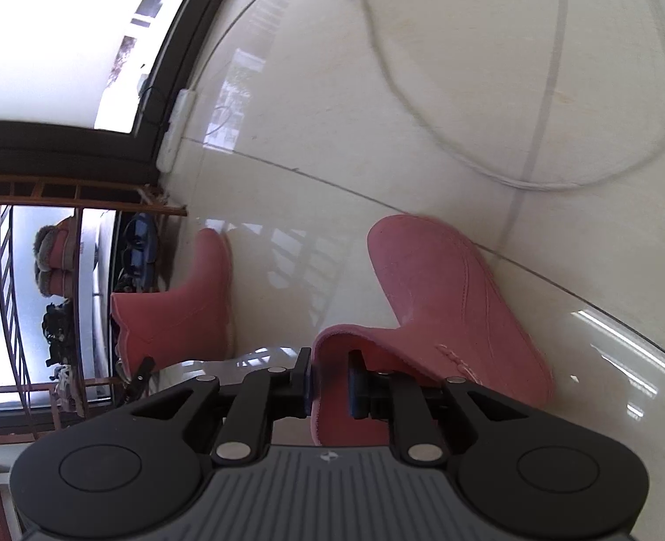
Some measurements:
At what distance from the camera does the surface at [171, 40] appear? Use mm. 642 mm
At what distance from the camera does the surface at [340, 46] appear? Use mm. 319 mm
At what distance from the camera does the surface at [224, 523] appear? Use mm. 36 mm
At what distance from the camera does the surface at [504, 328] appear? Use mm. 206 mm
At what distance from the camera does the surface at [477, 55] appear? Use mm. 218 mm
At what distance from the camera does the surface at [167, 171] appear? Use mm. 750 mm
